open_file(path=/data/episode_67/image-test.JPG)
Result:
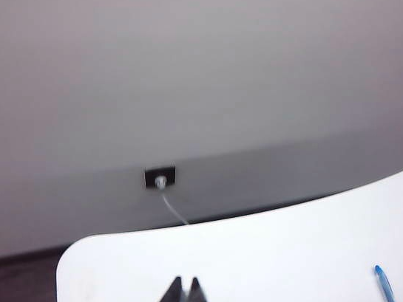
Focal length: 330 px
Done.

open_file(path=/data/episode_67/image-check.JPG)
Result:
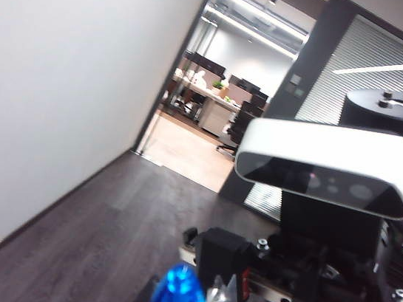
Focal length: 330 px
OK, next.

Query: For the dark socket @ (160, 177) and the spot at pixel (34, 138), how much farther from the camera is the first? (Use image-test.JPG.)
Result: 19.6 cm.
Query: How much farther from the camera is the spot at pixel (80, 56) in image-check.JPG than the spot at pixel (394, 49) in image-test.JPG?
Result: 47.6 cm.
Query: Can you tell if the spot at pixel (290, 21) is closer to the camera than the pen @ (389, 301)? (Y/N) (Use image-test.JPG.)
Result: N.
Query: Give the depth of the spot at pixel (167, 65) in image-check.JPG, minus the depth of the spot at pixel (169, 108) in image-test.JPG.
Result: 195.8 cm.
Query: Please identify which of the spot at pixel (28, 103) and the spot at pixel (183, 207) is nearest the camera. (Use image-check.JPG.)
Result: The spot at pixel (28, 103).
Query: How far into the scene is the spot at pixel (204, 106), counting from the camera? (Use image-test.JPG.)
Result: 85.8 cm.
